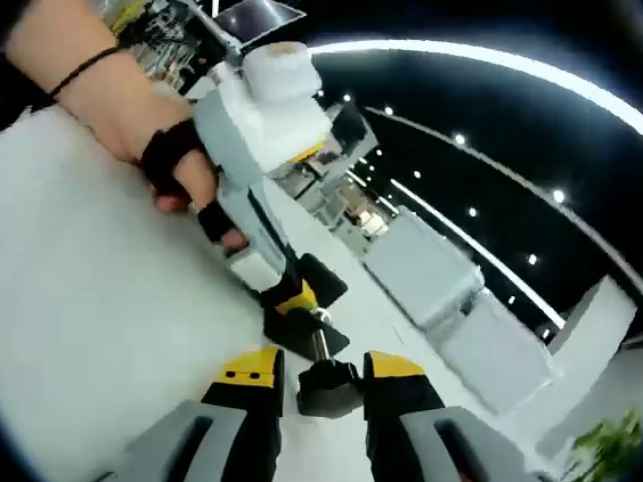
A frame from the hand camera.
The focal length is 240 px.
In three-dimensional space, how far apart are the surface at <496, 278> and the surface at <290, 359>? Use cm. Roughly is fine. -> 520
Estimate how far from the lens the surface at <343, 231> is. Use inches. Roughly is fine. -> 128
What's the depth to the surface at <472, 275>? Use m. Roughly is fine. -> 0.65
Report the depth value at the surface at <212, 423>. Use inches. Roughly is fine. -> 2
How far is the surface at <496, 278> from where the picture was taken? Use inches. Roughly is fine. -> 153
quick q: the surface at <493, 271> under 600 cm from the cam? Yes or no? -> Yes.
